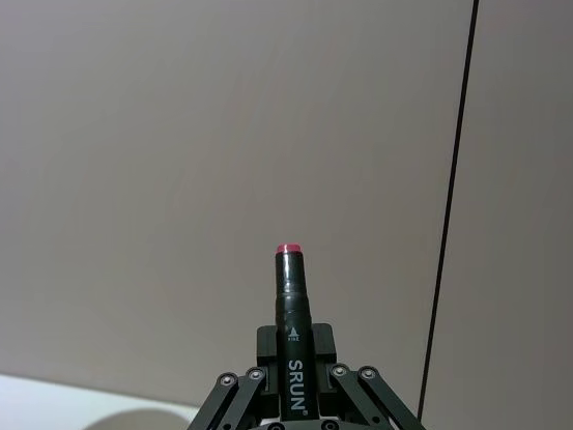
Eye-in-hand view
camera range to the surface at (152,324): 44.0 centimeters
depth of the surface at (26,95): 40.8 centimeters
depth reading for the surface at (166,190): 40.4 centimeters
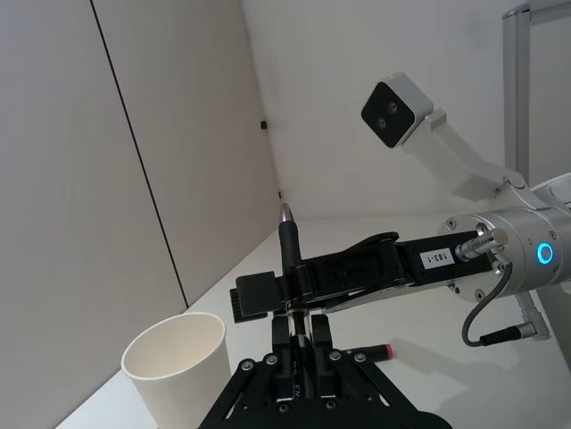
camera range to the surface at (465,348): 38.6 centimeters
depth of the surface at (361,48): 70.3 centimeters
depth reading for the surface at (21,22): 37.6 centimeters
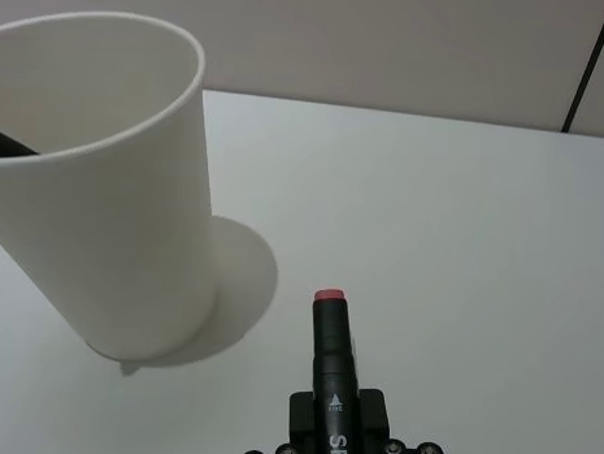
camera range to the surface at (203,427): 20.1 centimeters
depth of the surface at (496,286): 24.1 centimeters
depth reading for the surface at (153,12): 34.5 centimeters
